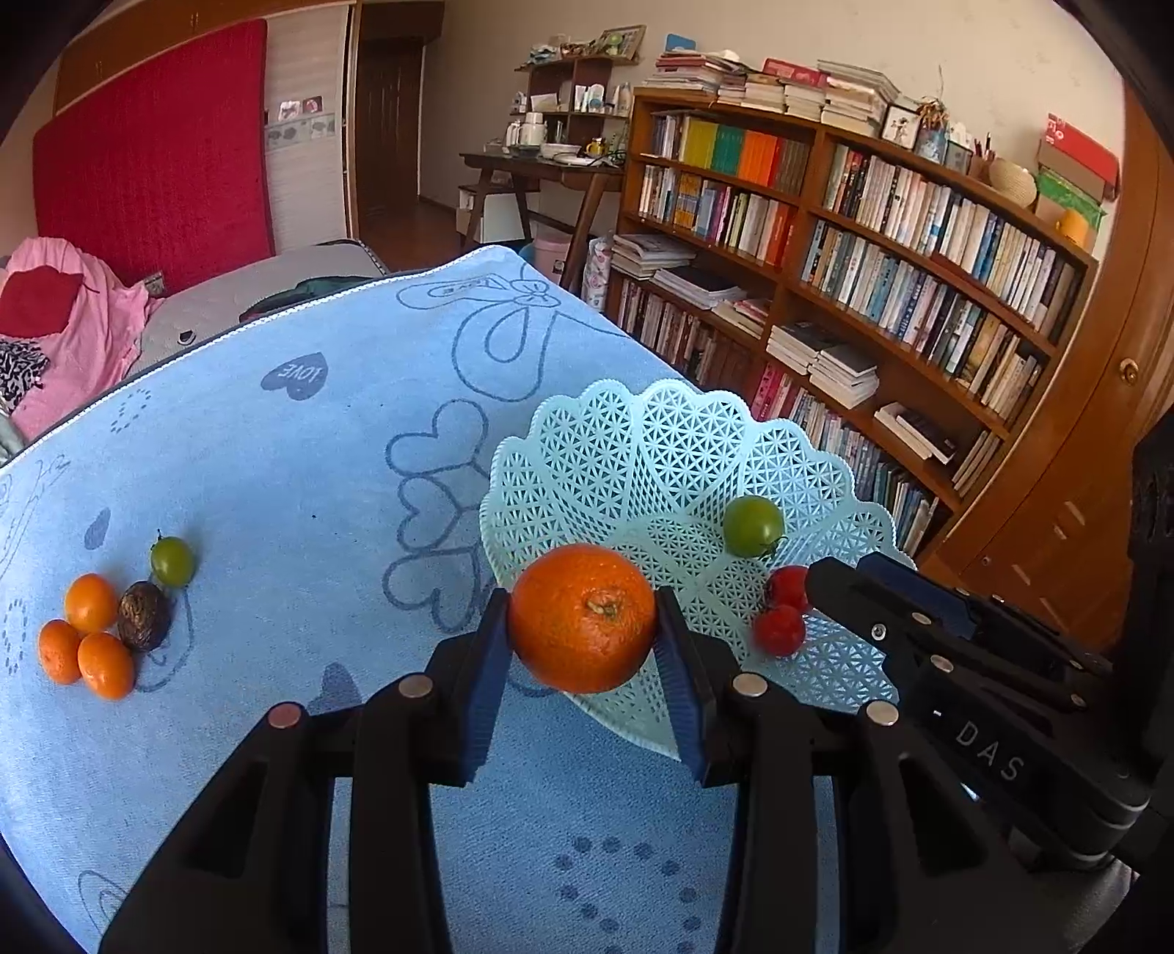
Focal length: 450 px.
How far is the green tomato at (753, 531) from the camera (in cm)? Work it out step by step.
Real size ≈ 3.4 cm
Opposite edges: (753, 495), (753, 558)
Size in the image = 558 − 495 = 63 px
Depth = focal length × real size ÷ size in the image = 450 × 3.4 ÷ 63 = 24.3 cm
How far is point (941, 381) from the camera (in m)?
0.871
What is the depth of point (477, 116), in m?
2.725
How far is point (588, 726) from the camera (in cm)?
17.7
